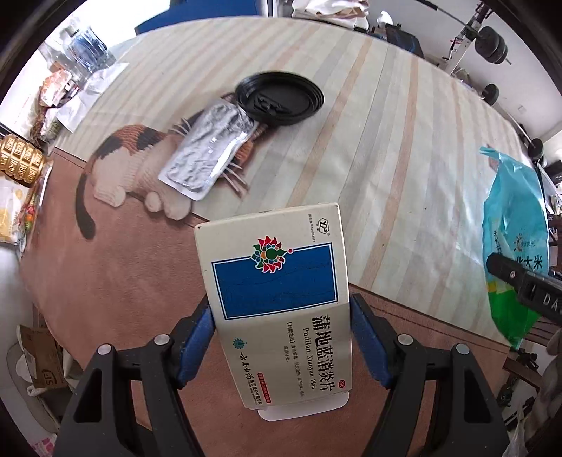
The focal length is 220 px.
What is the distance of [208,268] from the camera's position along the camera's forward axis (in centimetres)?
10.0

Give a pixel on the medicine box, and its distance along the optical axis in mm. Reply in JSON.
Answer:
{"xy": [277, 291], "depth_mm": 101}

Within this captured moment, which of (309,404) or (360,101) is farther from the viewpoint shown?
(360,101)

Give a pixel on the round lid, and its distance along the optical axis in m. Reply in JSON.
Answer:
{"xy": [280, 96], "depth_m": 0.212}

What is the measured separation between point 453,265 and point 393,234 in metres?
0.088

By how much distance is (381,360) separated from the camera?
2.56 inches

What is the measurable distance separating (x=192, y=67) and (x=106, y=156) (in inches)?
7.55

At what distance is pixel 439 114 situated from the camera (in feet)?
0.701

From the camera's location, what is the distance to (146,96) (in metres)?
0.241

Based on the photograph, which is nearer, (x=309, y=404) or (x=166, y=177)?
(x=309, y=404)

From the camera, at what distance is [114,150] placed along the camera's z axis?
22.7cm

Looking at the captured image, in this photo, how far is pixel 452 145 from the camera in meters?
0.205

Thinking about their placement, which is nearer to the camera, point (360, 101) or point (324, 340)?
point (324, 340)

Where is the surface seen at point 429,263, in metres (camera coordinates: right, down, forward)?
(0.153, 0.028, 0.184)

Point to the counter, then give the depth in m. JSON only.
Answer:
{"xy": [386, 140], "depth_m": 0.207}

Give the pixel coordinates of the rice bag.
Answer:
[515,239]

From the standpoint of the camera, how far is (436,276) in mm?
182

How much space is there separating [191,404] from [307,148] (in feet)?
1.008

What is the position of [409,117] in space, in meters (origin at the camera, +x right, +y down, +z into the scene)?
(0.165, -0.152, 0.212)

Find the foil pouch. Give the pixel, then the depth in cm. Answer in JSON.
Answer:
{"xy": [207, 151], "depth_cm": 20.8}

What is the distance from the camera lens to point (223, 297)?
0.100 metres

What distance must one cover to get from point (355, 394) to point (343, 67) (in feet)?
1.335
